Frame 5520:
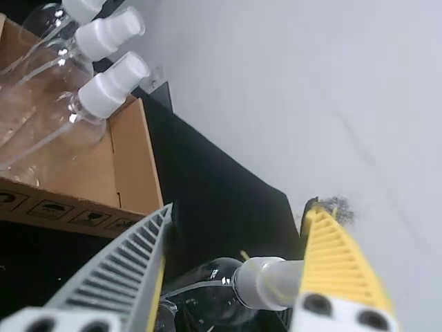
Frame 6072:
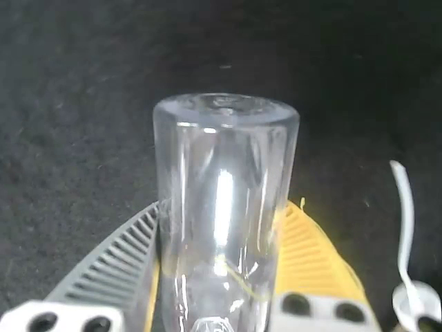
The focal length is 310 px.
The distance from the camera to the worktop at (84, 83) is 121 mm.
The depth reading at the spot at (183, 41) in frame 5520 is 1469 mm.
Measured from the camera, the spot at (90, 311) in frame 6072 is 72 mm away.
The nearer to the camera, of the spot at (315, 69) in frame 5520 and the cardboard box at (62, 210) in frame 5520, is the cardboard box at (62, 210) in frame 5520.
